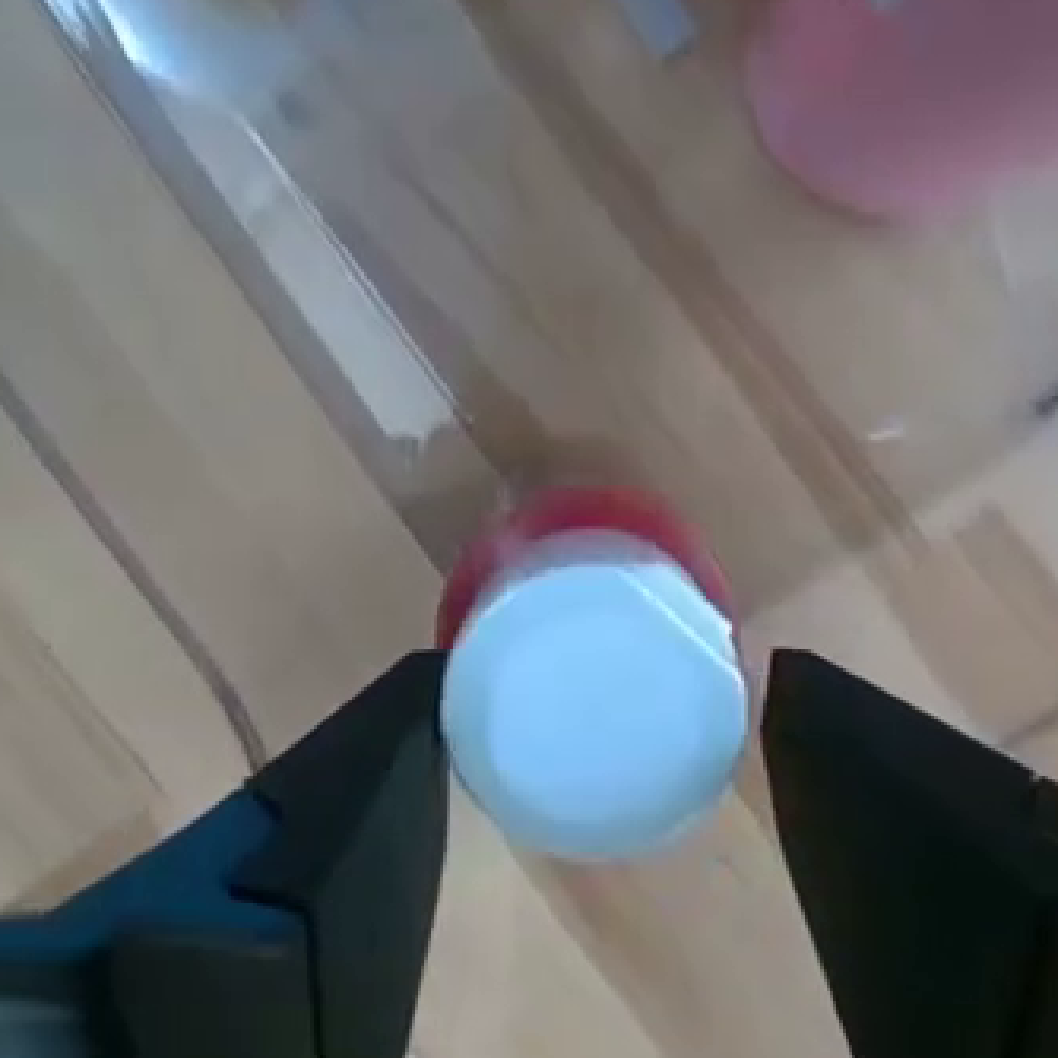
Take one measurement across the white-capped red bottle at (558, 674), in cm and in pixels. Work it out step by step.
True span ≈ 2.6 cm
Edge pixels: (444, 683), (741, 662)
Span in pixels = √((741 − 444)² + (683 − 662)²) = 298 px
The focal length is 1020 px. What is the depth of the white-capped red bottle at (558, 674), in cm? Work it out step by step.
Distance from the camera = focal length × true span ÷ span in pixels = 1020 × 2.6 ÷ 298 = 8.9 cm
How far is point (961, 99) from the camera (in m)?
0.116
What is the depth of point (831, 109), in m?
0.147
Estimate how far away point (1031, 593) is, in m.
0.190
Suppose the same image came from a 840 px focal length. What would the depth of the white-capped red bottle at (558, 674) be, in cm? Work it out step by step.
Distance from the camera = focal length × true span ÷ span in pixels = 840 × 2.6 ÷ 298 = 7.3 cm
